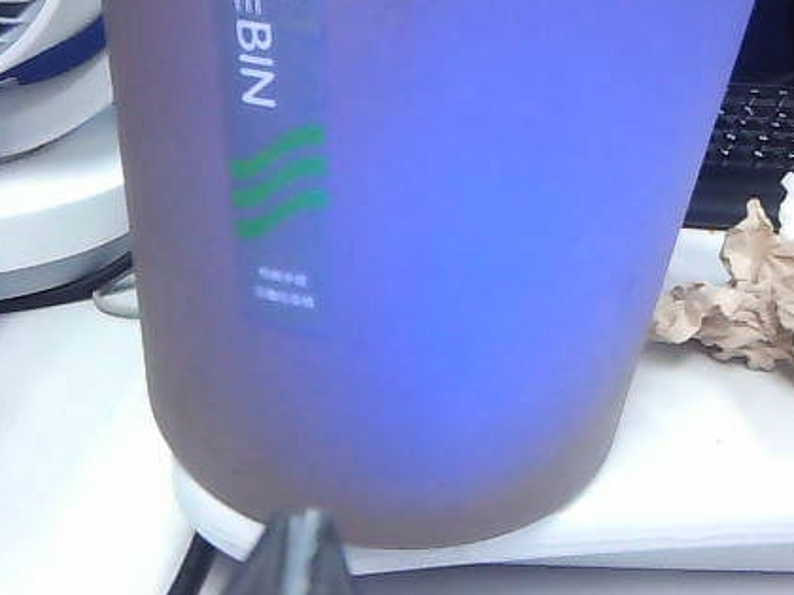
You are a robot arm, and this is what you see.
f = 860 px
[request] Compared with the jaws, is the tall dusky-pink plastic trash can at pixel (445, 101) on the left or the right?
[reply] Right
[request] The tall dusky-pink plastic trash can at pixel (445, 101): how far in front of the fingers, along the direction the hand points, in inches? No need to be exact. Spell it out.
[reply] Four inches
